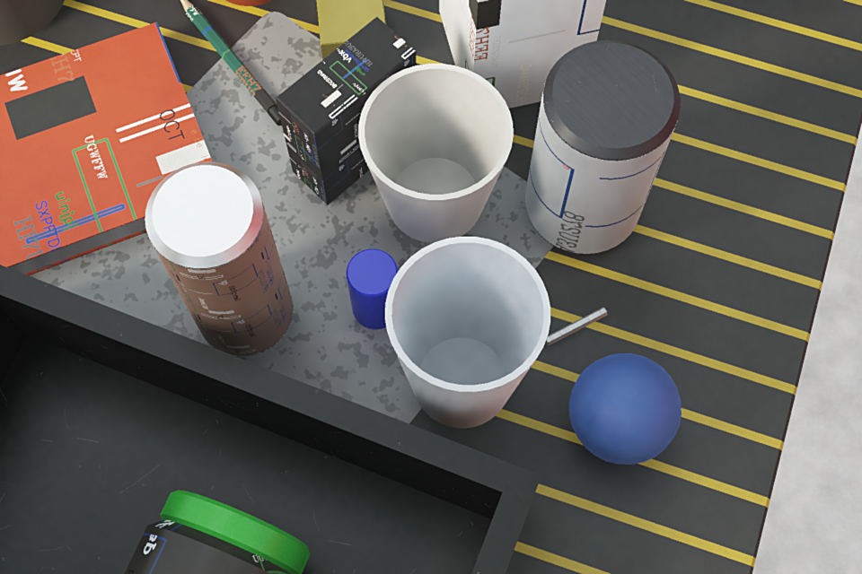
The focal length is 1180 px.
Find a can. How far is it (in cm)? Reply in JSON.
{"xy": [599, 144], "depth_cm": 55.4}
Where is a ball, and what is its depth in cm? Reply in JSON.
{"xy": [625, 408], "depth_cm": 57.6}
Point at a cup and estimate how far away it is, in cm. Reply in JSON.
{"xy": [435, 147], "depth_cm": 67.5}
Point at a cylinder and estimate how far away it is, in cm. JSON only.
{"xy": [370, 286], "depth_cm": 60.2}
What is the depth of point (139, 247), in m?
0.667
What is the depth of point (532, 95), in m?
0.692
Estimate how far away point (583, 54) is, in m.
0.572
